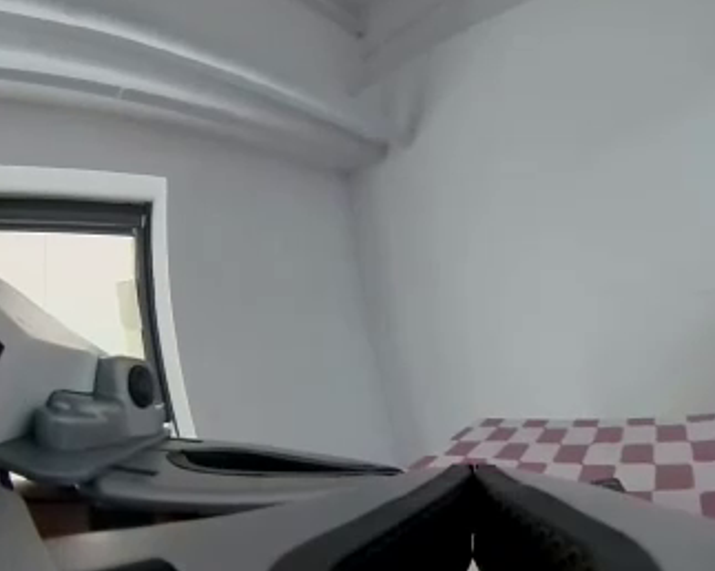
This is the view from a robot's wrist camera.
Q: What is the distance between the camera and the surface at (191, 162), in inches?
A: 56.1
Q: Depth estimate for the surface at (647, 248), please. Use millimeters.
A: 912
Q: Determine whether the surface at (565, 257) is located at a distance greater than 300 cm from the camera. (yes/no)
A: No.
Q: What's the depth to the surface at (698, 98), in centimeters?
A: 71.6
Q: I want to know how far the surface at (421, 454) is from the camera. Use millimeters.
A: 1749
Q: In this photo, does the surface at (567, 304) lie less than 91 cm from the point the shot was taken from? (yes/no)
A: No.
